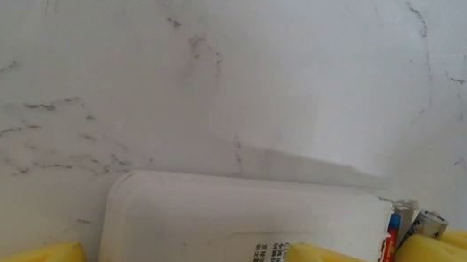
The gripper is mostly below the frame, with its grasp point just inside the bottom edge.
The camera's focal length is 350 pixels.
* **fingertip-to-battery near (428, 223) distance:** 10.0 cm
